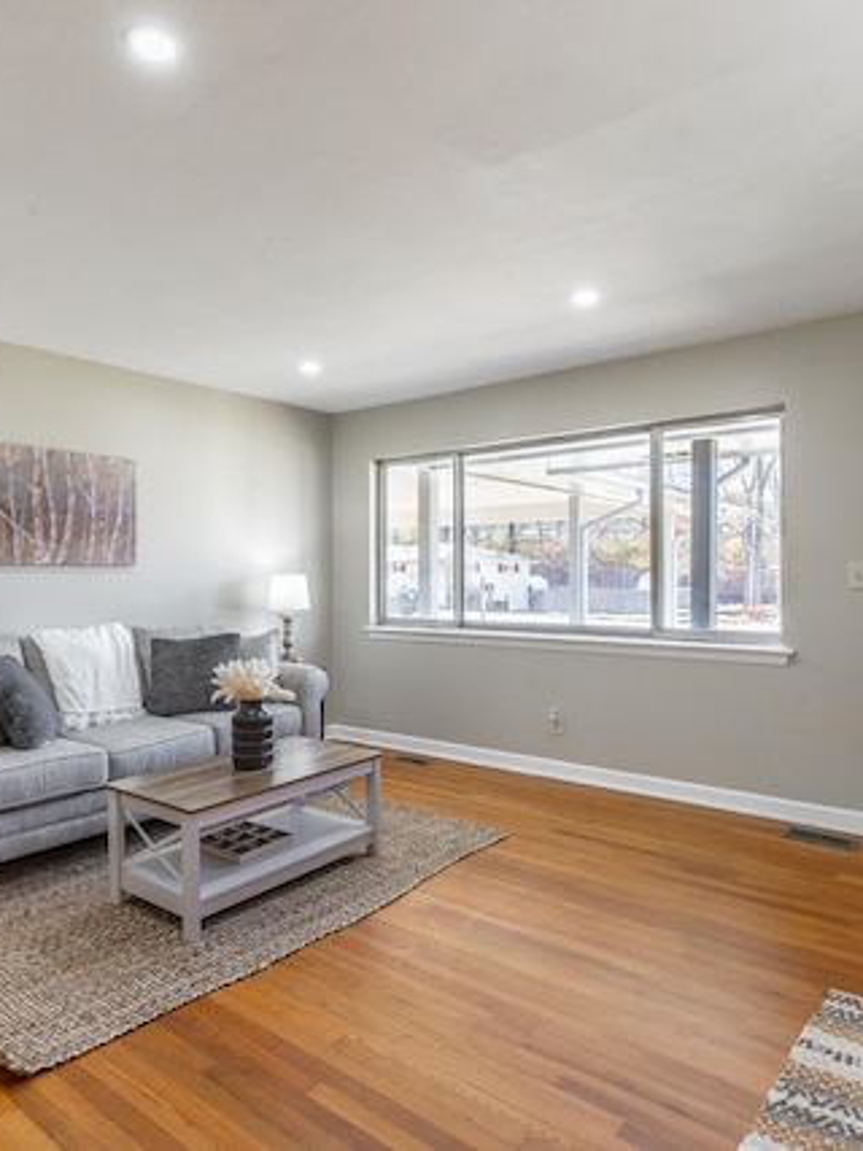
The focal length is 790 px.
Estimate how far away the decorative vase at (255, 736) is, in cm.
299.6
